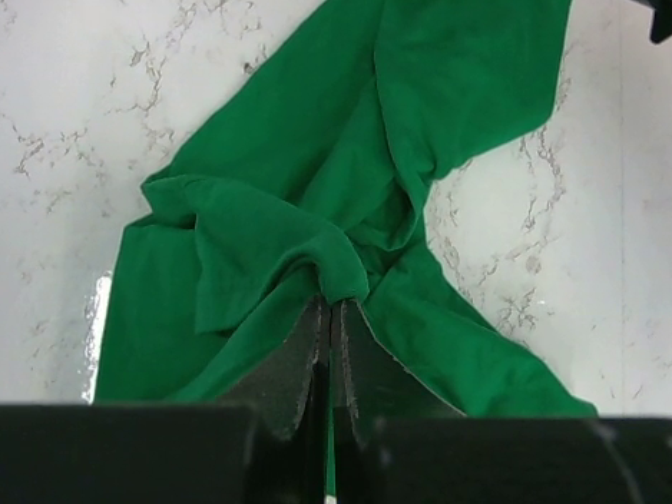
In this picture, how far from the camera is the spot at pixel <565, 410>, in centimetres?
approx. 36.7 cm
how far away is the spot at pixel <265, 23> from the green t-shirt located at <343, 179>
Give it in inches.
approx. 5.1 in
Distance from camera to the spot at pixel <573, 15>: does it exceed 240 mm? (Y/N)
Y
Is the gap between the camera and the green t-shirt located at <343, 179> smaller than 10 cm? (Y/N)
N
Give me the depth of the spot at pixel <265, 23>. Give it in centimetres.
approx. 37.6 cm
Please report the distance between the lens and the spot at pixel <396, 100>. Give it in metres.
approx. 0.360 m
